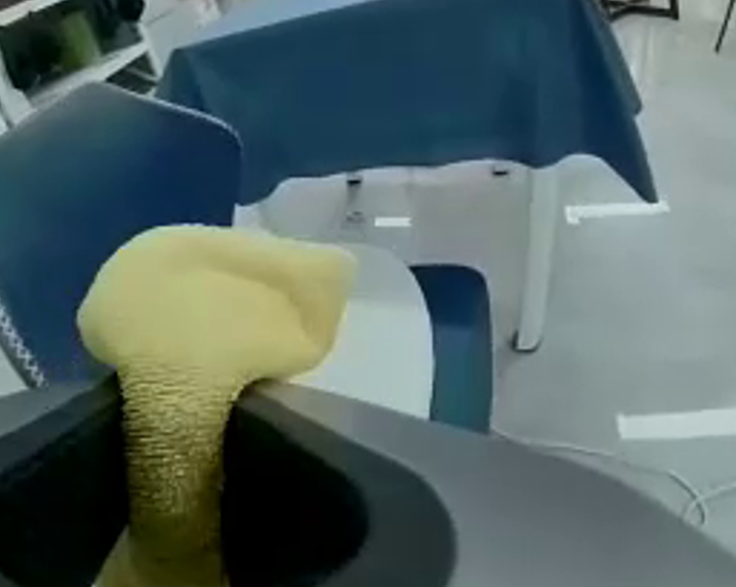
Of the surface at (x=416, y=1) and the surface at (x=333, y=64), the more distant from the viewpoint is the surface at (x=333, y=64).
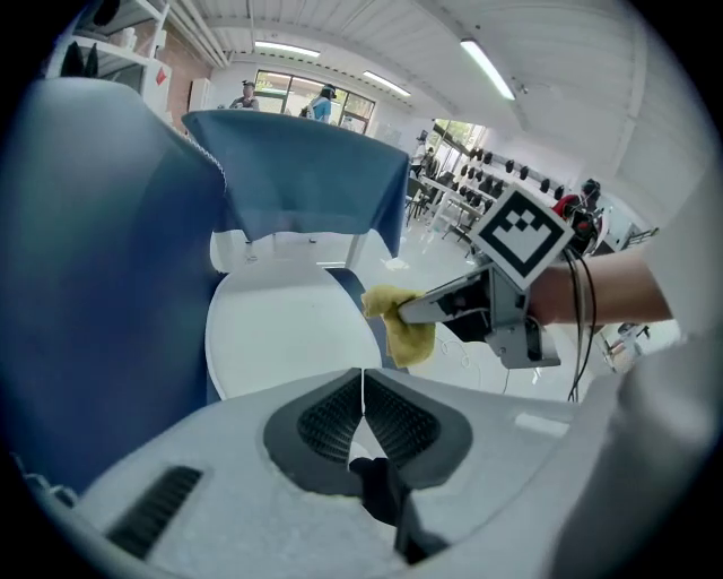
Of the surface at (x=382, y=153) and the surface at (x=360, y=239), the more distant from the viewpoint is the surface at (x=360, y=239).
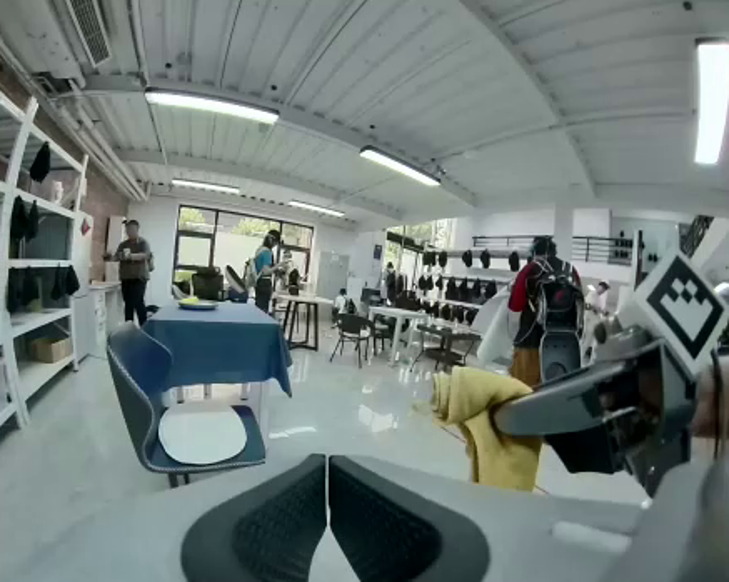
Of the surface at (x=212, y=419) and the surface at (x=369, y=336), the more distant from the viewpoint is the surface at (x=369, y=336).
